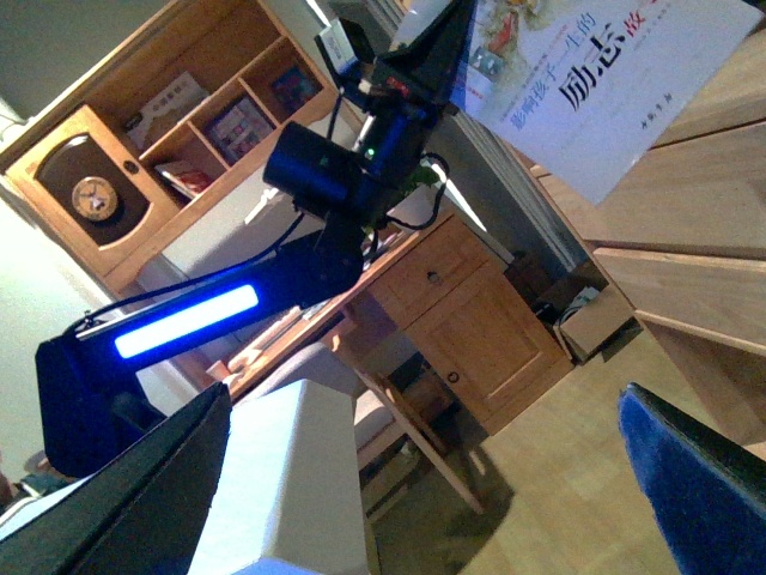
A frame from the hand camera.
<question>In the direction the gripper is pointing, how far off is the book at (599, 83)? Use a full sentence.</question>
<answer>The approach depth from the fingertips to the book at (599, 83) is about 26 cm.</answer>
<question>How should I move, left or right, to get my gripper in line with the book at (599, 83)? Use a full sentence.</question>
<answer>Relative to the end effector, the book at (599, 83) falls on the right.</answer>
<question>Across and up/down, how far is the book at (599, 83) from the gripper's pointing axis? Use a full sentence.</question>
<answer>The in-plane displacement from the gripper axis to the book at (599, 83) amounts to 13 cm right and 3 cm up.</answer>
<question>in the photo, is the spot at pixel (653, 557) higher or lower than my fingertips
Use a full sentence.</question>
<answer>The spot at pixel (653, 557) is lower in the photo.</answer>
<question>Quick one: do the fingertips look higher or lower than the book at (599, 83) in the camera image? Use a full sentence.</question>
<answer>In the camera image, the fingertips appear lower than the book at (599, 83).</answer>
